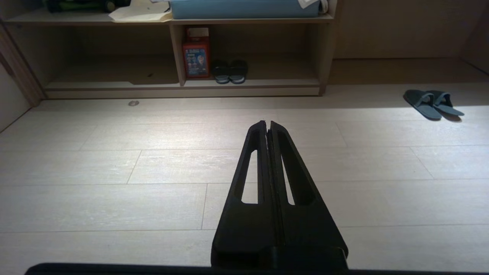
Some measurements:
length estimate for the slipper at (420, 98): 0.2m.
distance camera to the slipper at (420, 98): 1.3m.
